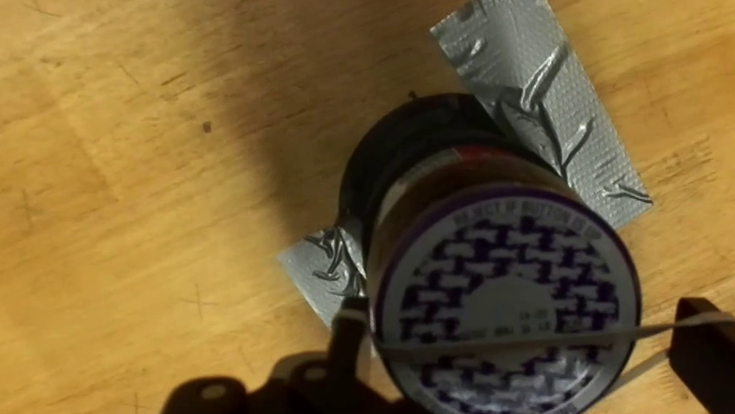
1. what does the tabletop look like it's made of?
it looks like it's made of light, grainy wood.
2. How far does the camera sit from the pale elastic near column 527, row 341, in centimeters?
The camera is 14.4 cm from the pale elastic near column 527, row 341.
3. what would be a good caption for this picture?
a jar with a purple and white patterned lid seen from above, with dark gripper fingers close by.
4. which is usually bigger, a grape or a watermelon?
a watermelon
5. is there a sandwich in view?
no, there isn't one
